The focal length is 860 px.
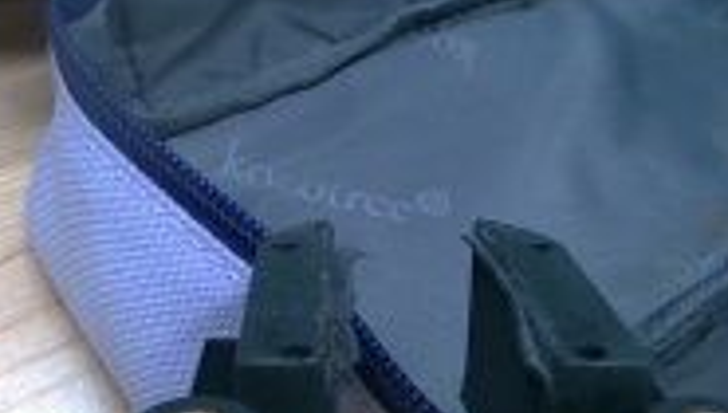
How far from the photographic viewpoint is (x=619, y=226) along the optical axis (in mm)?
174

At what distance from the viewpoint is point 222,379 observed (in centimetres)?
8.2

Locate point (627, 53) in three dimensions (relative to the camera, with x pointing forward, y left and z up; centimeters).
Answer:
(21.0, -6.3, 3.6)

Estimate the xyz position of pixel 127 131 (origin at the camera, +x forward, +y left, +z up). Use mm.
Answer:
(112, 31, 10)

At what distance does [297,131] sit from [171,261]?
0.263 ft

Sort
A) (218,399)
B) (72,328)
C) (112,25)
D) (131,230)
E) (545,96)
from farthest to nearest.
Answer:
(545,96)
(112,25)
(72,328)
(131,230)
(218,399)

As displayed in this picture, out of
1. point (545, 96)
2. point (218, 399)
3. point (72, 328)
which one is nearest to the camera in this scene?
point (218, 399)

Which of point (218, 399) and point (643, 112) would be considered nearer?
point (218, 399)

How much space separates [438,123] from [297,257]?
0.318 ft

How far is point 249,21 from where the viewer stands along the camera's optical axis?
0.620 ft

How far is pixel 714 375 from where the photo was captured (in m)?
0.14

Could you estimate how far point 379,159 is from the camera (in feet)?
0.57

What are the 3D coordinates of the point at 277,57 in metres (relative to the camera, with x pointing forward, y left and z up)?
(0.191, 0.020, 0.033)

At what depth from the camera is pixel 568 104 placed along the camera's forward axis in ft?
0.64

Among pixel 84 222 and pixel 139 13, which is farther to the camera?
pixel 139 13

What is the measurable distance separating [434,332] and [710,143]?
8.8cm

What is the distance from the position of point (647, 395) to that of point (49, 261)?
0.10m

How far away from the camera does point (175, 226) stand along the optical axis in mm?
101

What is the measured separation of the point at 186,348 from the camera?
0.331ft

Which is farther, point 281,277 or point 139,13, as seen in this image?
point 139,13

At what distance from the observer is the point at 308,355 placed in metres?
0.08

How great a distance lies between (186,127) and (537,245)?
0.322 ft
